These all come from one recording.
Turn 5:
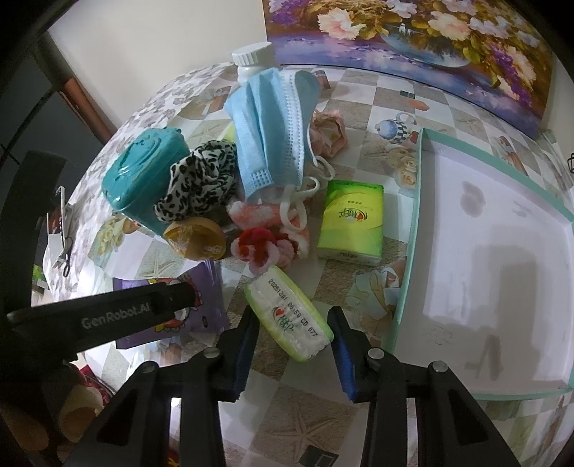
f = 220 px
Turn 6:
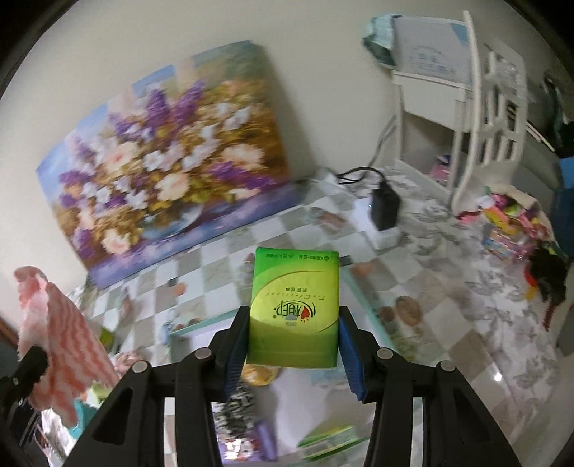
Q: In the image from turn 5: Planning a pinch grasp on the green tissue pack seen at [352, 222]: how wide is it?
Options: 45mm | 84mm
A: 45mm
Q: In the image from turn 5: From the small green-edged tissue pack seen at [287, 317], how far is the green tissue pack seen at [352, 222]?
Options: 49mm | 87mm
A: 87mm
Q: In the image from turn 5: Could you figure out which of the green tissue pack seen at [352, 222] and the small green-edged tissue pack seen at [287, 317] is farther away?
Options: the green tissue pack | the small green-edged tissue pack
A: the green tissue pack
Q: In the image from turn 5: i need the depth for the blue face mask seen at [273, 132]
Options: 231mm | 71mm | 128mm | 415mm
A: 128mm
